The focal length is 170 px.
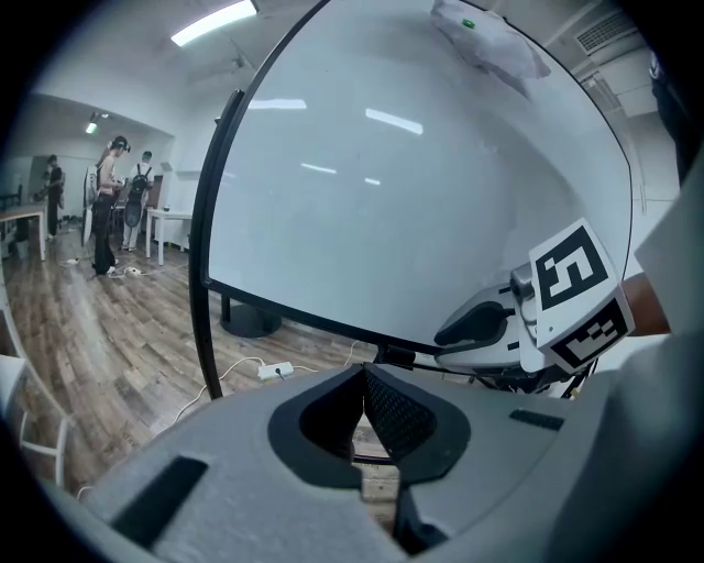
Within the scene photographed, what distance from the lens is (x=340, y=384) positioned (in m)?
0.077

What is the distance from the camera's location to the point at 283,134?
171 mm

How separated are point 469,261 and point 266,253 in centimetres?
28.2

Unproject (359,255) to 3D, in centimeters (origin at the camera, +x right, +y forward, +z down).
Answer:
(0.2, 21.0, -3.2)

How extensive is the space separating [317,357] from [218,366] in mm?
710

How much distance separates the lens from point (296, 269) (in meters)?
0.217

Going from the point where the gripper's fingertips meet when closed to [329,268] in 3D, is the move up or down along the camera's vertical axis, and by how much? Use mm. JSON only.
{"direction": "up", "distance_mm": 69}

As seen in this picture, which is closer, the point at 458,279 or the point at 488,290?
the point at 488,290

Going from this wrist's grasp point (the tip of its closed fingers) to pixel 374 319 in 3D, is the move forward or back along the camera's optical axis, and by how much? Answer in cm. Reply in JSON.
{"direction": "forward", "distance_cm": 12.1}

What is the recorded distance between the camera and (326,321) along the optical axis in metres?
0.232

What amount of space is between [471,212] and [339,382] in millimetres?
244

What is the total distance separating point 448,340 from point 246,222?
12.50 inches

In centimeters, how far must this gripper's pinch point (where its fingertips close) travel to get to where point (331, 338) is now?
145.3

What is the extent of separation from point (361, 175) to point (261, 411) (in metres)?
0.230

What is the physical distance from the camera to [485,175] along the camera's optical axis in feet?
0.571

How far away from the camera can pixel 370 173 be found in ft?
0.603

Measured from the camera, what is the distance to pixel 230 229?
20.5cm

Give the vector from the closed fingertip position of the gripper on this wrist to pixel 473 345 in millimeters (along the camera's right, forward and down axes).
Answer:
(111, 35, 14)

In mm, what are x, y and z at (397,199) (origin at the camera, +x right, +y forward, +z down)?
(49, 191, -100)

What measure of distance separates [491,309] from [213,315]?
6.071 feet

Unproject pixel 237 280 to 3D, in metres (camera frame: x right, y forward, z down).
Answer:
(-0.185, 0.223, 0.001)

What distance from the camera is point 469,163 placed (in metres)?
0.172

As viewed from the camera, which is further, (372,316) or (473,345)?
(372,316)

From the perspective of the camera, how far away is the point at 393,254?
20.8 centimetres

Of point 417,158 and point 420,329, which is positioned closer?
point 417,158
